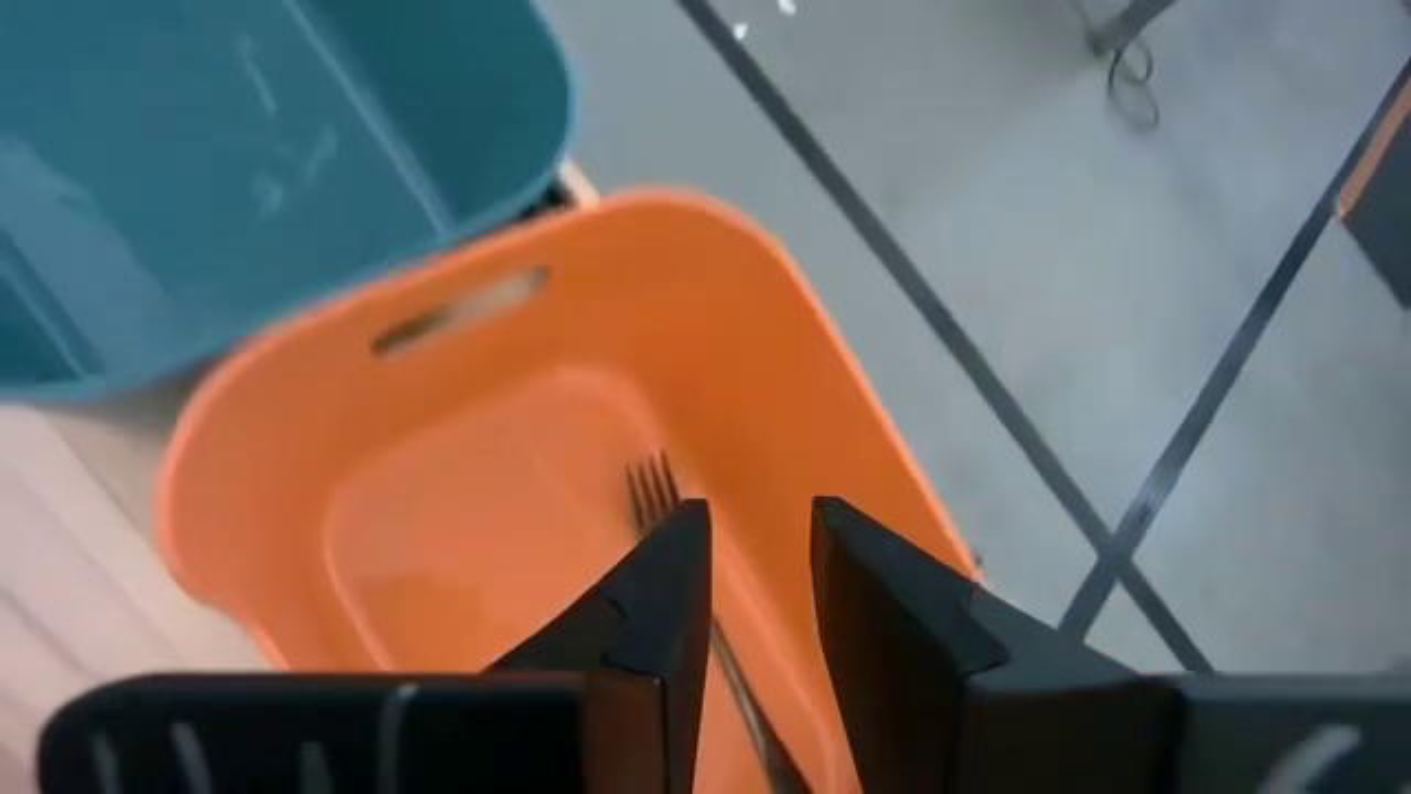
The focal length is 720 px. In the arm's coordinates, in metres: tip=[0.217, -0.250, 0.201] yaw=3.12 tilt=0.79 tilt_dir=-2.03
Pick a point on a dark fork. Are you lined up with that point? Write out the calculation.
Dark fork: at (655, 490)
Spot straight below the gripper: (528, 602)
Offset right in the image ≈ 0.051 m
Offset up in the image ≈ 0.048 m
Image right, in the arm's axes = (cos(yaw), sin(yaw)) = (cos(3.12), sin(3.12)) = (-1.000, 0.022)
Image up, in the arm's axes = (-sin(yaw), cos(yaw)) = (-0.022, -1.000)
Move = offset right * image right + offset up * image up = 0.051 * (-1.000, 0.022) + 0.048 * (-0.022, -1.000) = (-0.052, -0.047) m
New position = tip + move = (0.217, -0.250) + (-0.052, -0.047) = (0.165, -0.297) m
Length of the move = sqrt((-0.052)^2 + (-0.047)^2) = 0.070 m
Lined up (within 0.02 m)? 0.070 >= 0.02, so no
